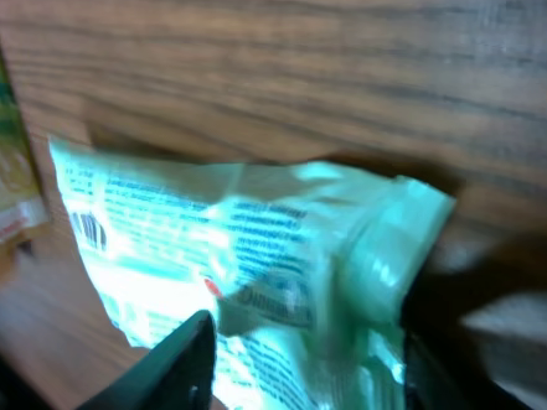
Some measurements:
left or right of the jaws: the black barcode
Left
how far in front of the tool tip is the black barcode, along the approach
0.043 metres
